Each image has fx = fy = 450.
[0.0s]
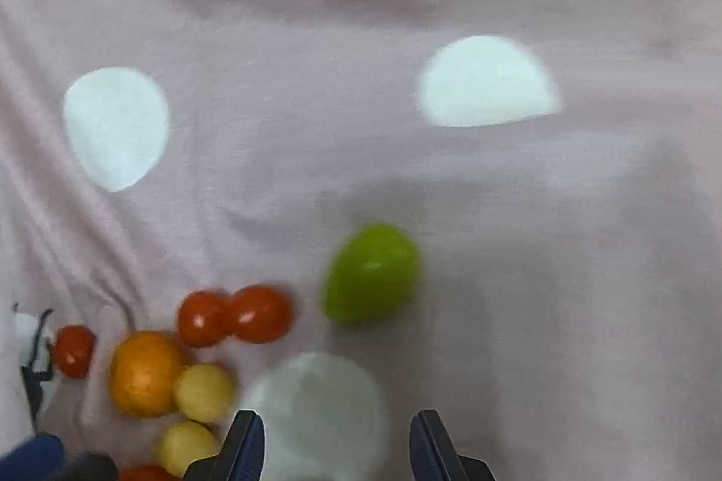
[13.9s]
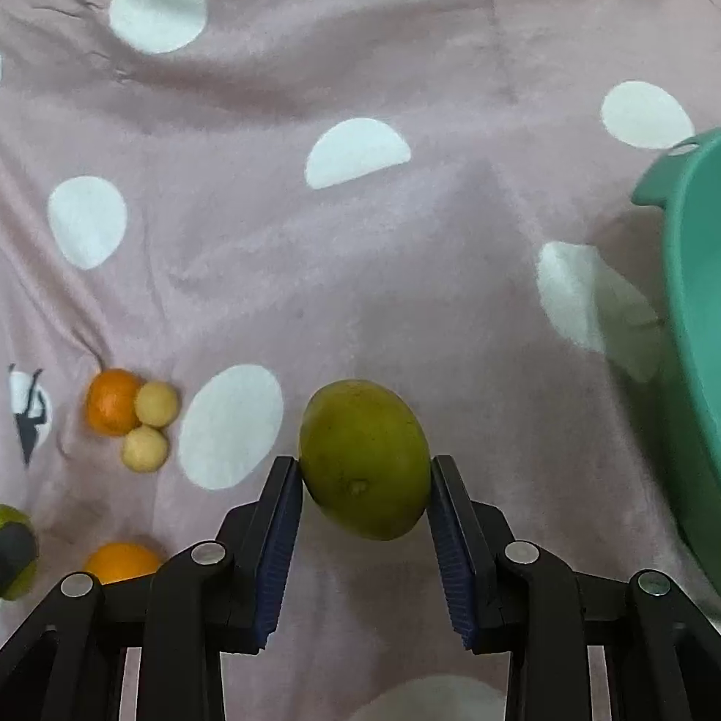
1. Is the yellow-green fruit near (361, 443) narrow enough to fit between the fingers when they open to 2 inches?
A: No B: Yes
B: Yes
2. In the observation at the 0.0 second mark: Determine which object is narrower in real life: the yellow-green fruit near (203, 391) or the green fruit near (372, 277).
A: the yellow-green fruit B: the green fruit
A: the yellow-green fruit
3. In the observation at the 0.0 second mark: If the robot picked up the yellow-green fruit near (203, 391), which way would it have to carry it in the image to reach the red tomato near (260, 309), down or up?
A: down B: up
B: up
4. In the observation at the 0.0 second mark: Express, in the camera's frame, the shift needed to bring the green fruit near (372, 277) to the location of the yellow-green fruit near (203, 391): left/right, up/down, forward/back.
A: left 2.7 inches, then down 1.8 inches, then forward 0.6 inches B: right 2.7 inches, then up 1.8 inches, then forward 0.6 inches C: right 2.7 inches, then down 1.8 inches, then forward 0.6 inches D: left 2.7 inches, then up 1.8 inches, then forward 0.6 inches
A: left 2.7 inches, then down 1.8 inches, then forward 0.6 inches
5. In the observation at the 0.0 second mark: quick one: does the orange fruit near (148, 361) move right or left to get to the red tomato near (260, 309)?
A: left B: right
B: right
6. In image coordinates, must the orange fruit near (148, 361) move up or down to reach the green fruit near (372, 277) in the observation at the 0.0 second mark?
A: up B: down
A: up
